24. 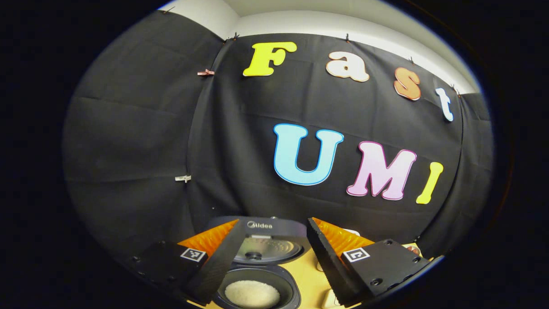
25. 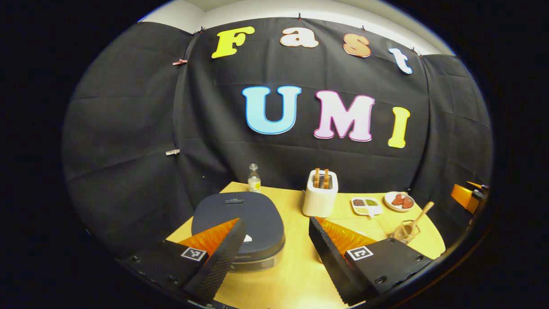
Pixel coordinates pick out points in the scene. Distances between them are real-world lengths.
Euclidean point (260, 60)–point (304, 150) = 66 cm
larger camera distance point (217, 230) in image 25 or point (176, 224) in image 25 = point (176, 224) in image 25
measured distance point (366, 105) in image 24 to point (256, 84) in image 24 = 60 cm
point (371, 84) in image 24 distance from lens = 54 cm
